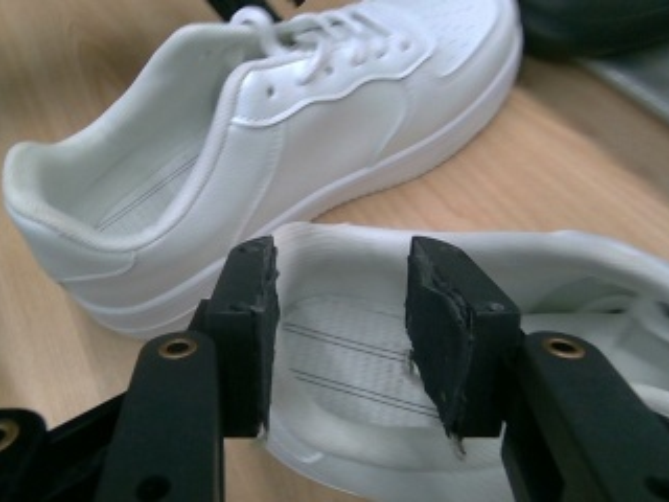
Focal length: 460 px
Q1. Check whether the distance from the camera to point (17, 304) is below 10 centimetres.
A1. nope

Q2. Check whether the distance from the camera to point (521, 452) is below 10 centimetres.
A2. yep

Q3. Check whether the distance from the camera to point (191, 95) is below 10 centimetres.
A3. nope

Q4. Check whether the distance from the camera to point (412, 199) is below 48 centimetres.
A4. yep

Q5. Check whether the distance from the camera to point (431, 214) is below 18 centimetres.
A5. nope

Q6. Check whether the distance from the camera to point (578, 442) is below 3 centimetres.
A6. nope

